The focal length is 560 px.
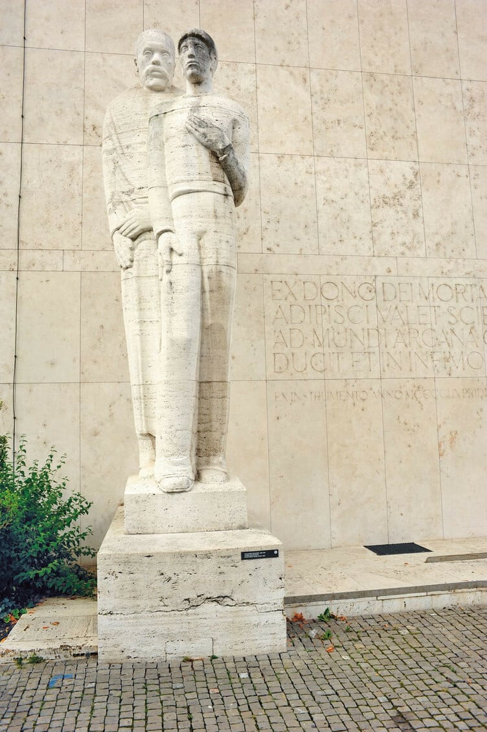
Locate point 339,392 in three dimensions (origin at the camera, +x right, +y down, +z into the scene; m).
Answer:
(0.94, 0.26, 5.50)

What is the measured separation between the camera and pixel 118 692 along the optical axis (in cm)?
262

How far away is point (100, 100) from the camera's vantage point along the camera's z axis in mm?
5406

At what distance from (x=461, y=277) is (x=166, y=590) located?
4.50 m

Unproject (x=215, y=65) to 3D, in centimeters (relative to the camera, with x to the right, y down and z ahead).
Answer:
(-18, -199, 371)

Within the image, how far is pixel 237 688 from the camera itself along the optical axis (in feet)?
8.71

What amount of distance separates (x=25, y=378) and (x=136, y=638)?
2.86 metres

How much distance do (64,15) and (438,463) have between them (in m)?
5.74

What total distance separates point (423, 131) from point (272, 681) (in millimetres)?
5522

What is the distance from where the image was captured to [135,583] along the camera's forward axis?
2949mm

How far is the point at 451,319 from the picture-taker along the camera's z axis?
5801mm

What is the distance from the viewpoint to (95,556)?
4.89m

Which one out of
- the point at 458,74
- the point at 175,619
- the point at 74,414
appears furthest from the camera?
the point at 458,74

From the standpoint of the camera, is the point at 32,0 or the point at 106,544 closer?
the point at 106,544

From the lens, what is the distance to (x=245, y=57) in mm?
5719

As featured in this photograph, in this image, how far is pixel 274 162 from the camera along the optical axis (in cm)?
565

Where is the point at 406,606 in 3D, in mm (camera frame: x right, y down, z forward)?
(1095, 1613, 3764)

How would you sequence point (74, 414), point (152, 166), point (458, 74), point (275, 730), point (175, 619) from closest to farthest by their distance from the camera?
1. point (275, 730)
2. point (175, 619)
3. point (152, 166)
4. point (74, 414)
5. point (458, 74)

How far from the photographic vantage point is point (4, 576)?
12.2 ft

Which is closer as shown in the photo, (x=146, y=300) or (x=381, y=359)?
(x=146, y=300)

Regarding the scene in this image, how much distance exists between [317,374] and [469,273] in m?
2.00

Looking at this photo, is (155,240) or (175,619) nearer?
(175,619)

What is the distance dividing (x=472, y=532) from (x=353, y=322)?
242 centimetres
